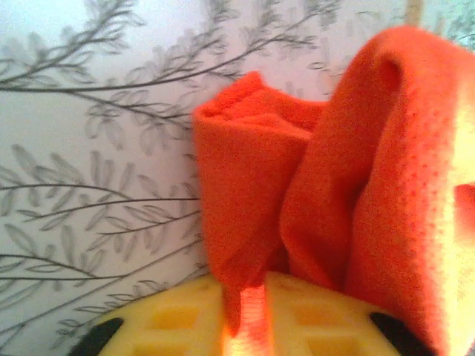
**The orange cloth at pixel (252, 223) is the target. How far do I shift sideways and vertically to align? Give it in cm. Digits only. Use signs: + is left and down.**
-0.2, -2.6

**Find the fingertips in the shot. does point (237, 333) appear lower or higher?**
lower

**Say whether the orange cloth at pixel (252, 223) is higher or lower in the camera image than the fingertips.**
higher

